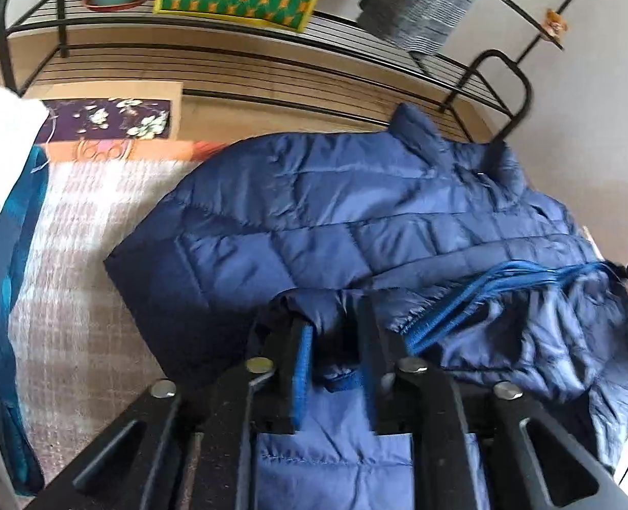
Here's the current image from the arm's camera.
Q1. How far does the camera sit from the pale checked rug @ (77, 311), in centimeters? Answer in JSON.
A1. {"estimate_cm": 14.8}

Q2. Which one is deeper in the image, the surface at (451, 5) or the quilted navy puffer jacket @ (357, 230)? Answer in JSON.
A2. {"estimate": "surface at (451, 5)"}

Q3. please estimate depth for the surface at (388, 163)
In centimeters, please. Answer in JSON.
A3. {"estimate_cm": 25.8}

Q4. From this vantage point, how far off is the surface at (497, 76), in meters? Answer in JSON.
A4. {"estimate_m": 1.144}

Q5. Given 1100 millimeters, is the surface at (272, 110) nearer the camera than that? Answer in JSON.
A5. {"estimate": true}

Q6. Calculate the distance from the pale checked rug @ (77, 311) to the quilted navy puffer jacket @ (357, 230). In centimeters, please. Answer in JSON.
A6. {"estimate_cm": 19.4}

